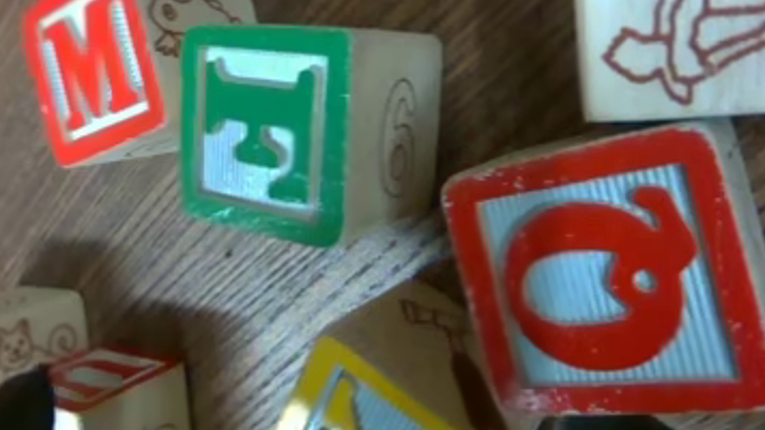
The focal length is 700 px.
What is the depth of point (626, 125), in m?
0.08
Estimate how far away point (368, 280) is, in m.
0.13
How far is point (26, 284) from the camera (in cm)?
18.8
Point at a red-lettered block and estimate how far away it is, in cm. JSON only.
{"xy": [602, 226], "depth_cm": 7.6}
